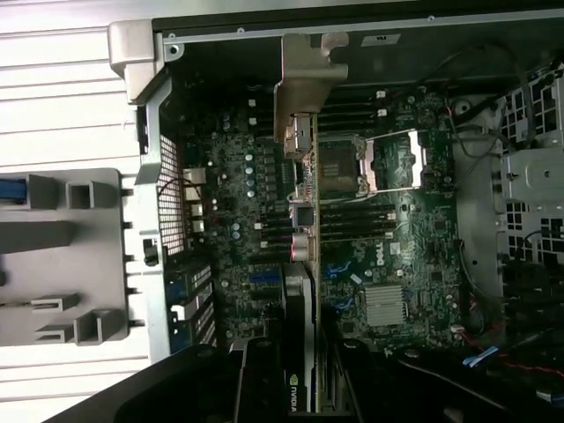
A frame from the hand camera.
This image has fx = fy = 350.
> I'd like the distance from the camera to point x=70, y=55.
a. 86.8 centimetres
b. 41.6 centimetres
b.
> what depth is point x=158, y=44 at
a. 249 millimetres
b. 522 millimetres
a.
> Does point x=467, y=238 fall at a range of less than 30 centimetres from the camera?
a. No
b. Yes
a.
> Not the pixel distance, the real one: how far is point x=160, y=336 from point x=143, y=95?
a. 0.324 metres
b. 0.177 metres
b.
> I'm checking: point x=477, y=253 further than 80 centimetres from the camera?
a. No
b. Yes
a.
